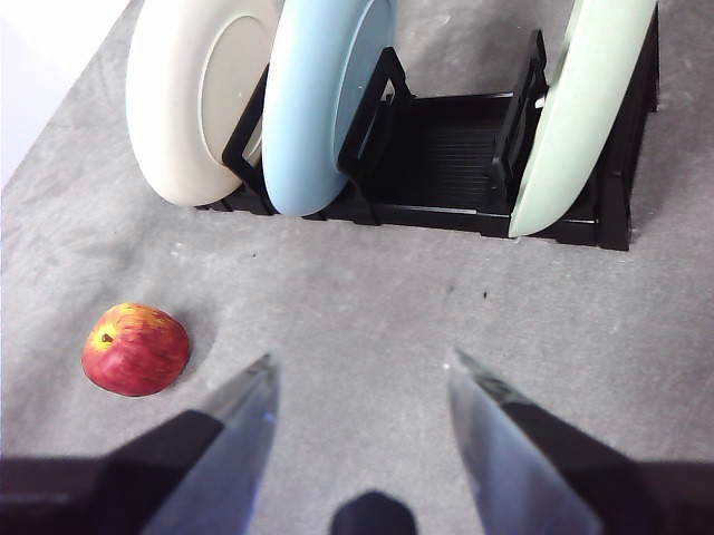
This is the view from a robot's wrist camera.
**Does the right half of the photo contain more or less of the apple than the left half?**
Less

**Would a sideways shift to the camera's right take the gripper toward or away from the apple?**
Away from

